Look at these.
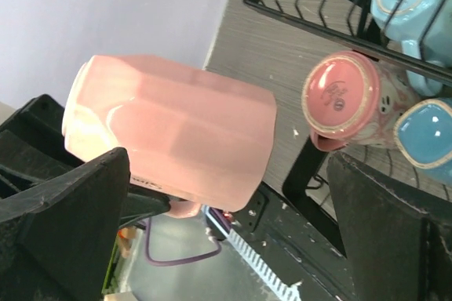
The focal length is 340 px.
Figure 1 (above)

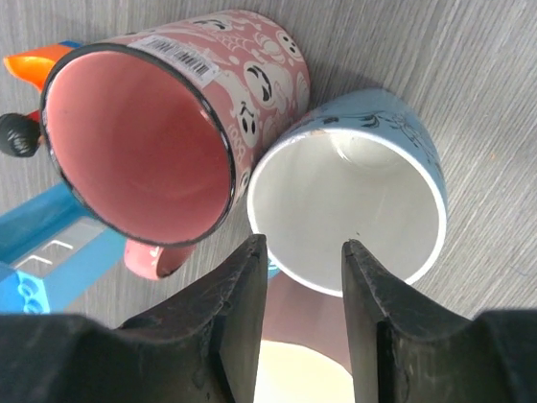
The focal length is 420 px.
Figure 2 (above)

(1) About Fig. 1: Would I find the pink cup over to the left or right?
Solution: Right.
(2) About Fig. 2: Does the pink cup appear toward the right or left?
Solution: Left.
